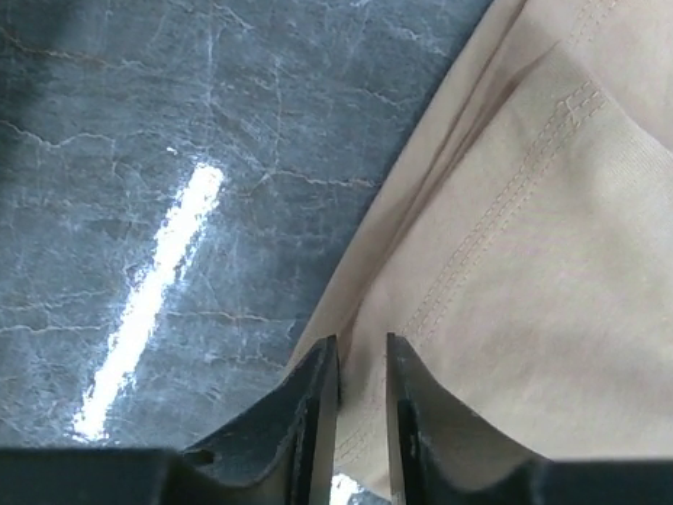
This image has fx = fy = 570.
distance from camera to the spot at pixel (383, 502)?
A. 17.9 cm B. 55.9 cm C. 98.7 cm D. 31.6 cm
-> A
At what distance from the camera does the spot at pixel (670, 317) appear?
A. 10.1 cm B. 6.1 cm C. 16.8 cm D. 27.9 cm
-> C
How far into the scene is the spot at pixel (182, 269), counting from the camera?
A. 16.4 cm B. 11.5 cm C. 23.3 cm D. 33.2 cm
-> A
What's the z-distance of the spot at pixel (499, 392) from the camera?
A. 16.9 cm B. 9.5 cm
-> A
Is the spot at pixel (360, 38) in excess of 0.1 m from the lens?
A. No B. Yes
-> B
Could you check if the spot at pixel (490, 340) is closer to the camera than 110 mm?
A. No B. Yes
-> A
